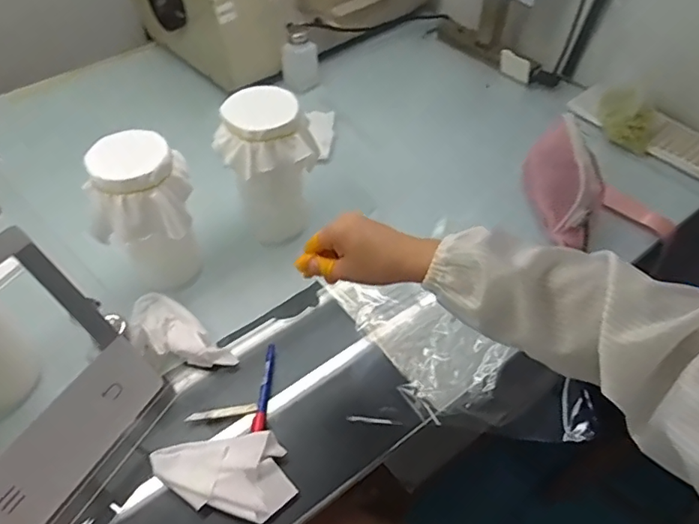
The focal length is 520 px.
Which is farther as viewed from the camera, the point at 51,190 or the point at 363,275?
the point at 51,190

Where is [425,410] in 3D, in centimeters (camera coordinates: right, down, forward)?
(8.6, 17.2, 60.0)

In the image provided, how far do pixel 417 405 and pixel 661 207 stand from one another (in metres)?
0.585

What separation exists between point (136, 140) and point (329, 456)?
20.88 inches

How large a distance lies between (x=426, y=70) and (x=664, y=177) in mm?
544

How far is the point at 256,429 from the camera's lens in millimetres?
575

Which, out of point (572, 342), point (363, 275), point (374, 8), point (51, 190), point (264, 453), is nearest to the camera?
point (572, 342)

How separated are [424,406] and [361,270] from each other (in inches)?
8.23

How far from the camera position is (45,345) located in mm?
644

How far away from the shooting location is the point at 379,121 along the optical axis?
1359 mm

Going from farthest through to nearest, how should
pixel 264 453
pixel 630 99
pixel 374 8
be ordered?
pixel 374 8, pixel 630 99, pixel 264 453

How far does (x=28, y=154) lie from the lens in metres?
0.949

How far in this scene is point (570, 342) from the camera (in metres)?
0.438

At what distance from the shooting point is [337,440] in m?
0.795

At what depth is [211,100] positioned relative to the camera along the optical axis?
39.28 inches

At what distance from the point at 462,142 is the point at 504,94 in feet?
0.637

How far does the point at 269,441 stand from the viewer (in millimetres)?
562

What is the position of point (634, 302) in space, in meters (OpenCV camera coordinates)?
(0.214, 0.031, 0.409)

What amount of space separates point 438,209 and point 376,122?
29.6 centimetres

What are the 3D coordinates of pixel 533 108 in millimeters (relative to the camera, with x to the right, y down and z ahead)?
(365, -306, 1085)

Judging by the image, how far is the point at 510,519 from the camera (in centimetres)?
99.0

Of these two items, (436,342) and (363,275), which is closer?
(363,275)

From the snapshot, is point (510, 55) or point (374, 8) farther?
point (374, 8)
